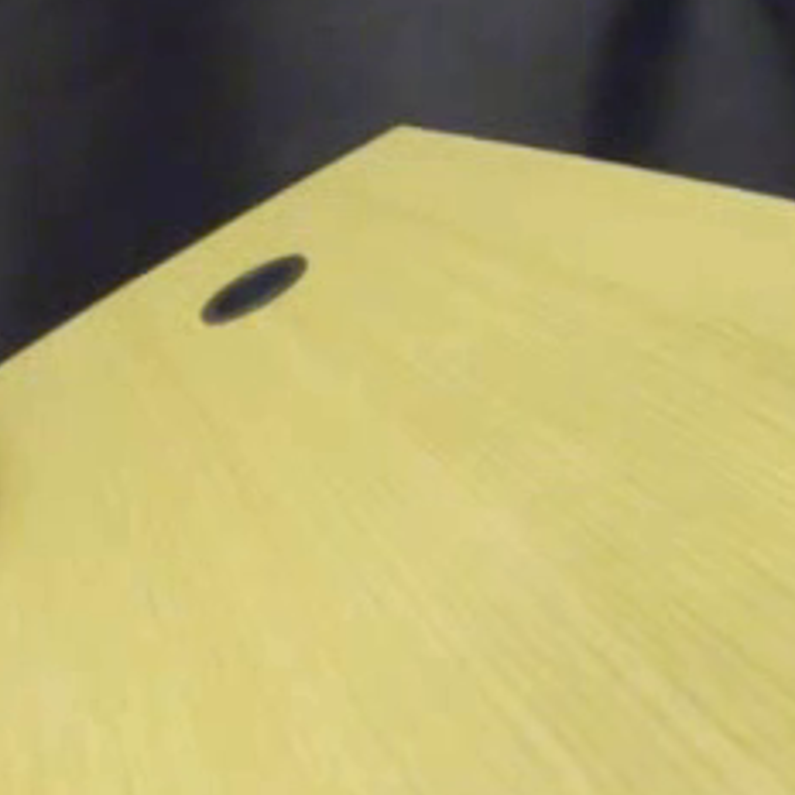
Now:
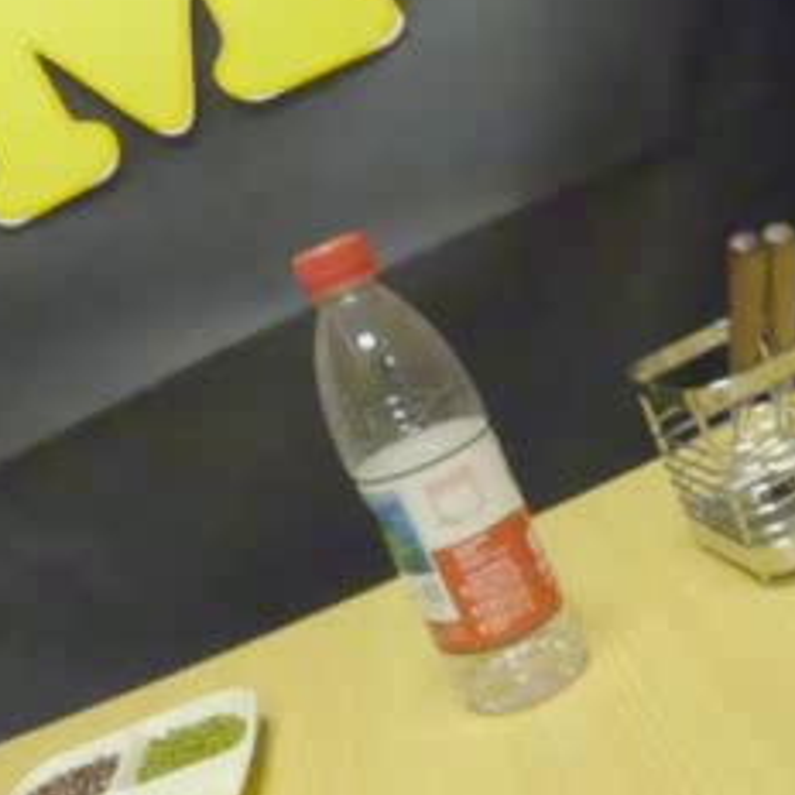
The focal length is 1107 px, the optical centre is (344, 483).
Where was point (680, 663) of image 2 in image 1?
out of view
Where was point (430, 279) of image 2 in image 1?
out of view
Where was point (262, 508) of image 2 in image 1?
out of view
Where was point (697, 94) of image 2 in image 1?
out of view
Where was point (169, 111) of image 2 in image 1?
out of view
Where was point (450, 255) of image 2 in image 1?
out of view
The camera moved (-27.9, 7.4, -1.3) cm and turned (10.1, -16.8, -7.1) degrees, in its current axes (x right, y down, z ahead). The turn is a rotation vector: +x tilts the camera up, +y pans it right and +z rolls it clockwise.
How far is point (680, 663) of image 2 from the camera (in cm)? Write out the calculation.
Match in image 1: out of view, so can't triangulate
Depth by eye ≈ 43.6 cm
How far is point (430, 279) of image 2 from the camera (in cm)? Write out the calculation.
Match in image 1: out of view, so can't triangulate
Depth by eye ≈ 80.1 cm
